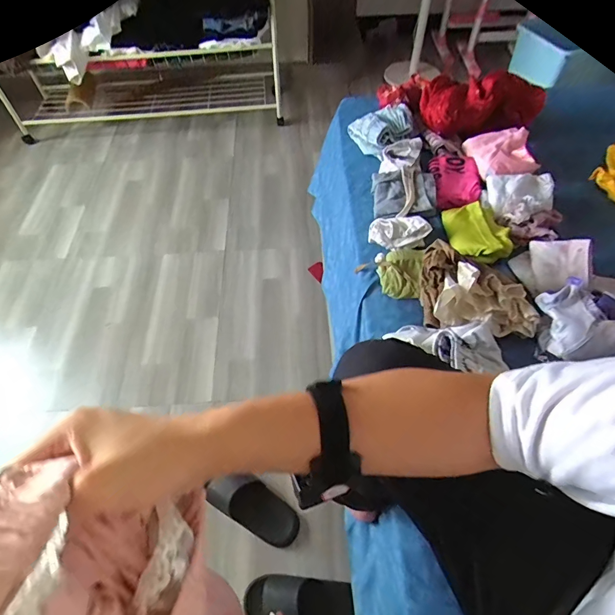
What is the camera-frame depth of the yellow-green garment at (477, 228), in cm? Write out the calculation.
Edge pixels: (471, 203), (491, 263)
Physical size parallel to the image plane ≈ 13.1 cm
Size in the image = sqrt((491 - 471)^2 + (263 - 203)^2) = 63 px
Focal length ≈ 390 px
Depth = focal length * physical size / size in the image = 390 * 13.1 / 63 = 81.1 cm
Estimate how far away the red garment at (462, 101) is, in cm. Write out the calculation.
Edge pixels: (379, 106), (545, 99)
Physical size parallel to the image plane ≈ 42.1 cm
Size in the image = sqrt((545 - 379)^2 + (106 - 99)^2) = 166 px
Depth = focal length * physical size / size in the image = 390 * 42.1 / 166 = 98.9 cm
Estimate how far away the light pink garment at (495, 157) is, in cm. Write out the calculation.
Edge pixels: (461, 148), (528, 135)
Physical size parallel to the image plane ≈ 15.9 cm
Size in the image = sqrt((528 - 461)^2 + (148 - 135)^2) = 68 px
Depth = focal length * physical size / size in the image = 390 * 15.9 / 68 = 91.2 cm
